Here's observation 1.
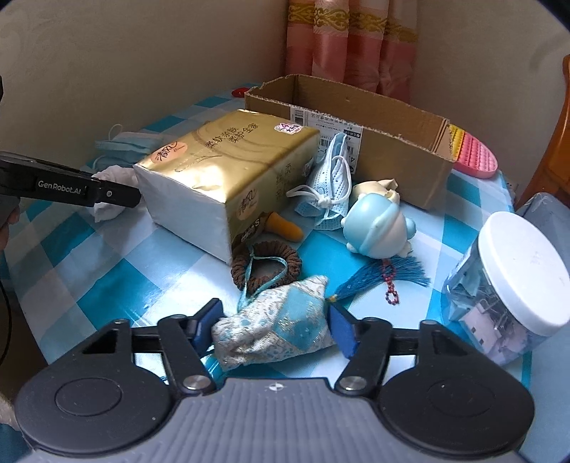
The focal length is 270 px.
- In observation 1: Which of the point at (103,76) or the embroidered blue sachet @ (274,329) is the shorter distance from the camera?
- The embroidered blue sachet @ (274,329)
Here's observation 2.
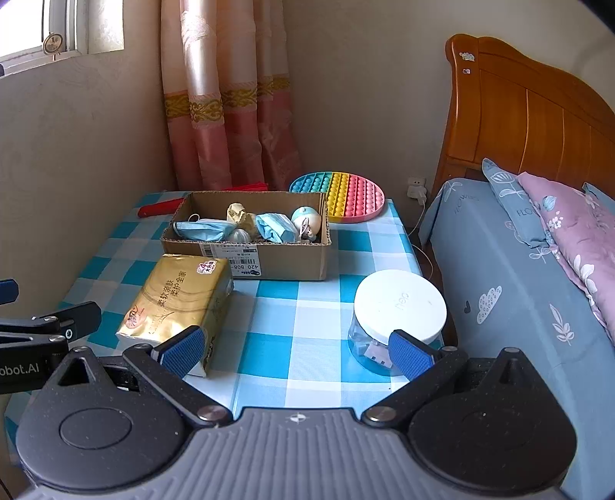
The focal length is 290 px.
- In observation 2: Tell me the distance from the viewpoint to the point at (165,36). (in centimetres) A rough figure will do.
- 46 centimetres
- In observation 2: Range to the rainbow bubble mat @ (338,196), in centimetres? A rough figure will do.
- 55 centimetres
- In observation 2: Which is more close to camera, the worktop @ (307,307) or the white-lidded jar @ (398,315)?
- The white-lidded jar
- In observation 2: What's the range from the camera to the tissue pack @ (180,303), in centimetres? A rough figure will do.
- 27 centimetres
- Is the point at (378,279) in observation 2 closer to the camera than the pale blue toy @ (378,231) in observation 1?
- No
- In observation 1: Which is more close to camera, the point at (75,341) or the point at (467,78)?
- The point at (75,341)
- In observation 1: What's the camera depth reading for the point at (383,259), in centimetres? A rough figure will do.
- 19 centimetres
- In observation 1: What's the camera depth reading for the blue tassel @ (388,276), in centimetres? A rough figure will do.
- 18 centimetres
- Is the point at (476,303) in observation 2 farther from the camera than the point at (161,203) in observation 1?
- Yes
